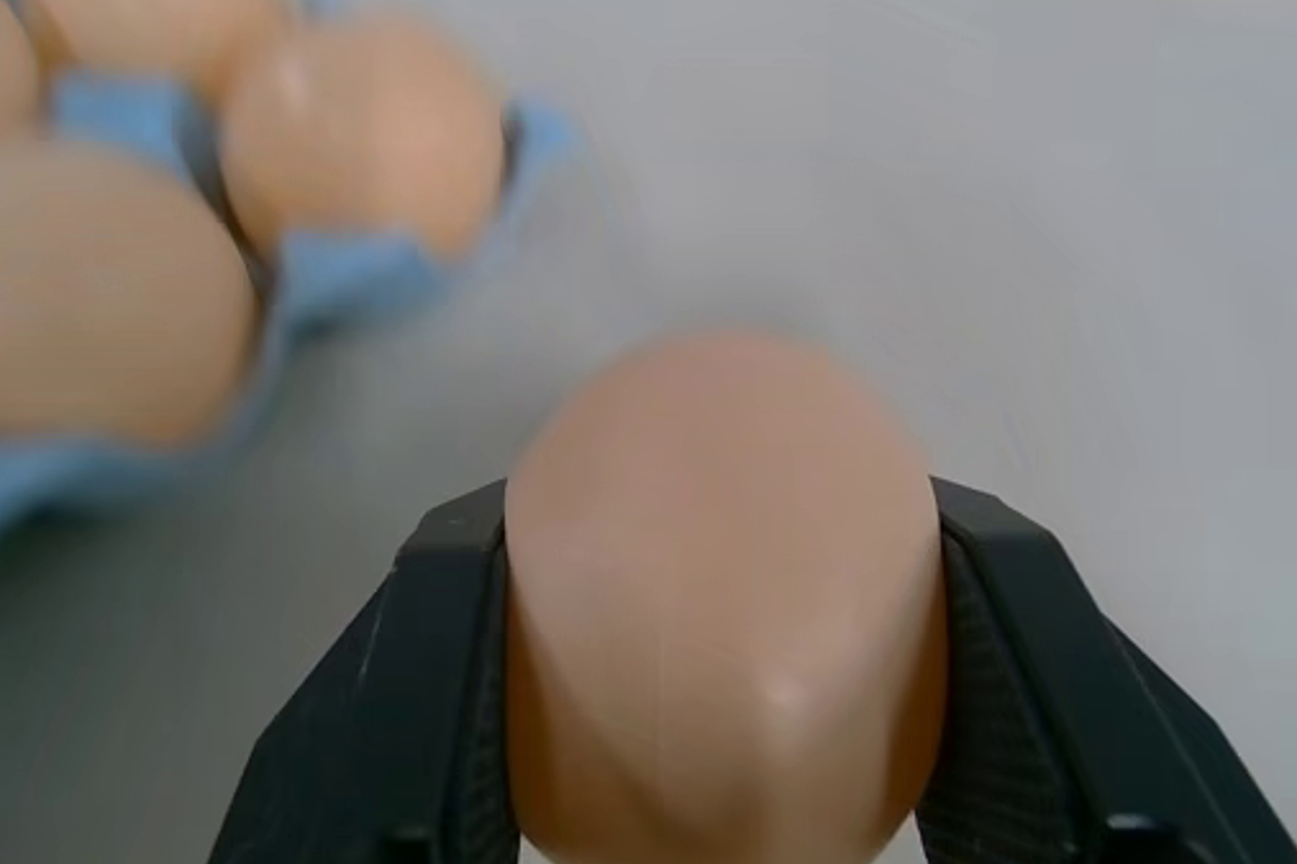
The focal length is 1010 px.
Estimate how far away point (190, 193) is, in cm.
13.7
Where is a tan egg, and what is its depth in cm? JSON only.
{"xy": [729, 657], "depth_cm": 6.7}
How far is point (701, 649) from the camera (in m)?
0.07
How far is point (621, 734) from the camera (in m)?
0.07
